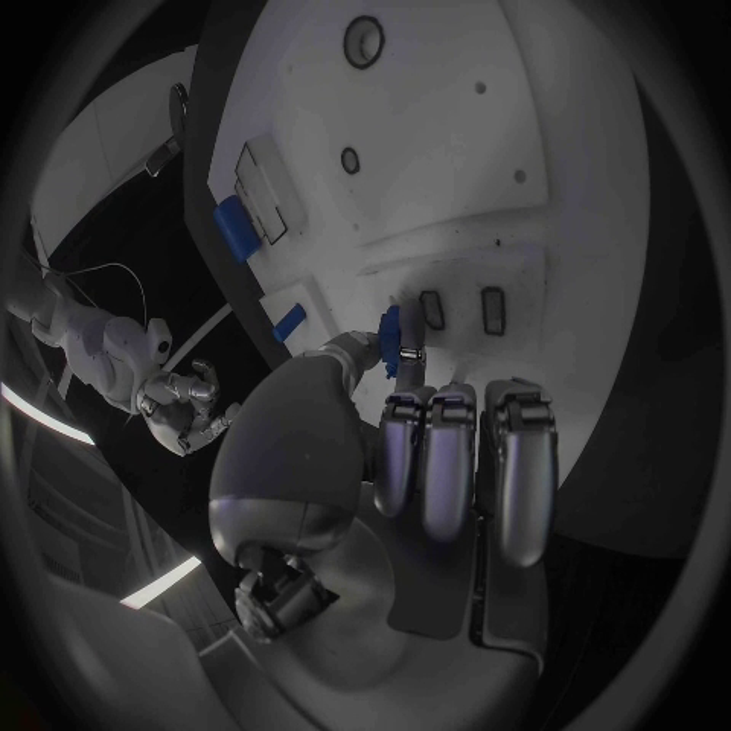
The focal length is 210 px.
Please report the distance between the lens and the spot at pixel (238, 206). [m] Just the number.
0.175
Let me check the distance from the spot at pixel (238, 206) to the spot at pixel (424, 165). [m] Just the number.
0.210
Tell which is farther away: the spot at pixel (340, 299) or the spot at pixel (446, 331).
spot at pixel (340, 299)
What's the distance from my viewpoint to the spot at pixel (437, 363) (m)? Just the number.
0.160
camera to the spot at pixel (319, 159) distance pls
[m] Just the number.
0.100
Q: distance between the spot at pixel (340, 299) and the spot at pixel (319, 159) (m)? Just the number.
0.102
